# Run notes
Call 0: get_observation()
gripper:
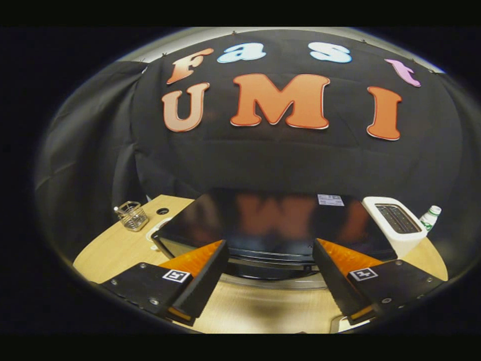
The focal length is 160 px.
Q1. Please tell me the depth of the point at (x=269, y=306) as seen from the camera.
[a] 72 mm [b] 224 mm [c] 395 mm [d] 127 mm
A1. [b] 224 mm

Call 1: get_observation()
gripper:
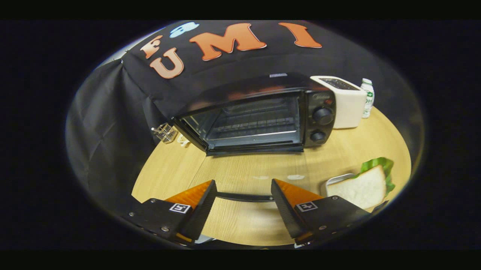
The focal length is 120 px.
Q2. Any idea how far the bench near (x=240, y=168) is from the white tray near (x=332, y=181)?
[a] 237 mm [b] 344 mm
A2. [a] 237 mm

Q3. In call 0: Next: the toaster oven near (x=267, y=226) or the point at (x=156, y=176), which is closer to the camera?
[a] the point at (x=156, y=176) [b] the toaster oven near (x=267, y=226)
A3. [b] the toaster oven near (x=267, y=226)

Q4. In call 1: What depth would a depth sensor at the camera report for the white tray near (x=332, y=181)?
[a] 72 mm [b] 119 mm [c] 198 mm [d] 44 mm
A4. [c] 198 mm

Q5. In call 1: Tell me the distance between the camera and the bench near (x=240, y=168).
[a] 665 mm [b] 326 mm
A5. [b] 326 mm

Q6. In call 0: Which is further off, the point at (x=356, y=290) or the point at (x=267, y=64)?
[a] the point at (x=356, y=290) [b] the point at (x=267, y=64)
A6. [b] the point at (x=267, y=64)

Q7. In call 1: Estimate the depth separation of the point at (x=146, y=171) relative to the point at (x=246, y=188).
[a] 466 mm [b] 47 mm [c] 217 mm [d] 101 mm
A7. [c] 217 mm

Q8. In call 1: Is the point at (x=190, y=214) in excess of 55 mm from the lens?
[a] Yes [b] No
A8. [a] Yes

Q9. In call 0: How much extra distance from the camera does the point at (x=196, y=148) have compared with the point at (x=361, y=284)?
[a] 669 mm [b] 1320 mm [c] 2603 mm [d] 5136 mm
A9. [a] 669 mm

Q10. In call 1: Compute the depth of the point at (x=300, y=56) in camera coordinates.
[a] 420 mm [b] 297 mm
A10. [a] 420 mm

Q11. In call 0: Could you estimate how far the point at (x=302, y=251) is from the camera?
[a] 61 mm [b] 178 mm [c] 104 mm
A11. [b] 178 mm

